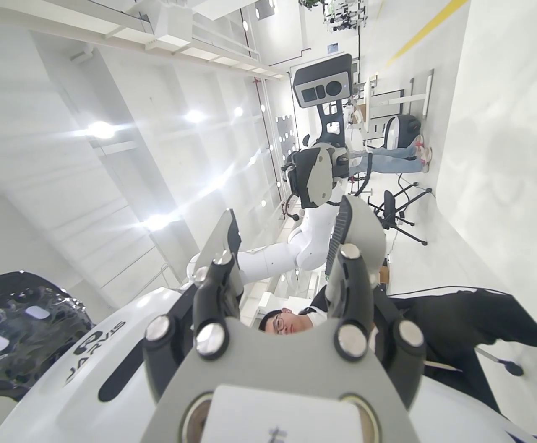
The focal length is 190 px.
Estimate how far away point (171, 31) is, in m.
3.496
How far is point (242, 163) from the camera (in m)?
5.538
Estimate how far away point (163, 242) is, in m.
3.935
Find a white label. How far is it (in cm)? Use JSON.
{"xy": [241, 414], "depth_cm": 4.6}
